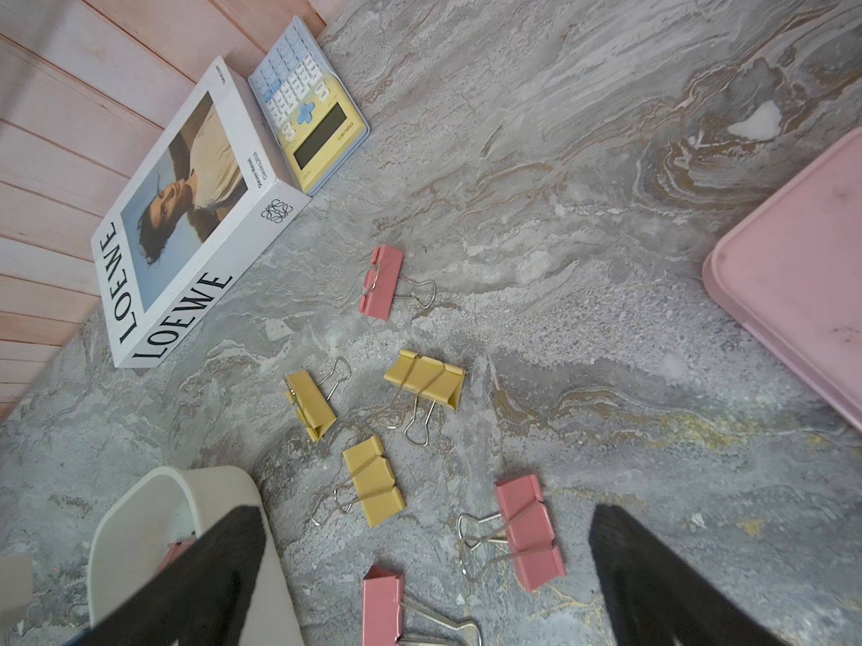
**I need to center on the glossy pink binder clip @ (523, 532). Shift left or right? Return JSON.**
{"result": "right"}

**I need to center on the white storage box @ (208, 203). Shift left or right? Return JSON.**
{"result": "left"}

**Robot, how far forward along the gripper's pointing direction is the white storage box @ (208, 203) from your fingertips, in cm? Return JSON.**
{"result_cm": 28.6}

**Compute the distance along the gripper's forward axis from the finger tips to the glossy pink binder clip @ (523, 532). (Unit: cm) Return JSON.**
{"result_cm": 7.0}

